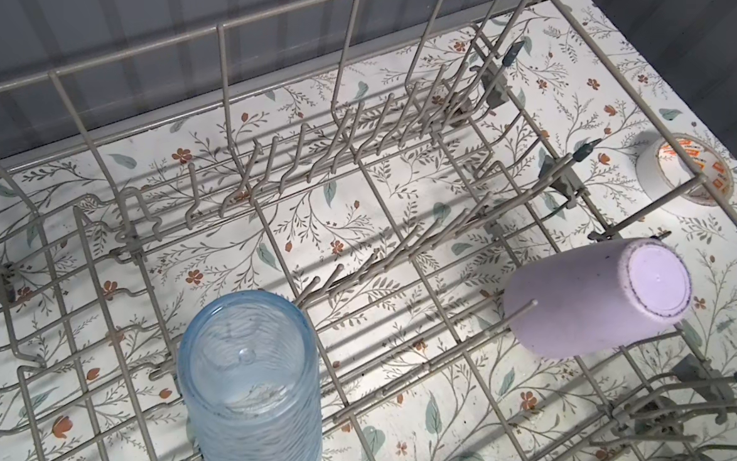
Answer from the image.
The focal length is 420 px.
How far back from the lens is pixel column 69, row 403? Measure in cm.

29.8 cm

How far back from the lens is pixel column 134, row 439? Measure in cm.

30.4 cm

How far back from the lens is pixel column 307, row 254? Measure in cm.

40.5 cm

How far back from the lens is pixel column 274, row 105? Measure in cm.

47.0 cm

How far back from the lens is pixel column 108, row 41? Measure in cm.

36.7 cm

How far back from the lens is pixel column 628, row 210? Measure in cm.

52.3 cm

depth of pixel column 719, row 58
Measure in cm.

61.9 cm

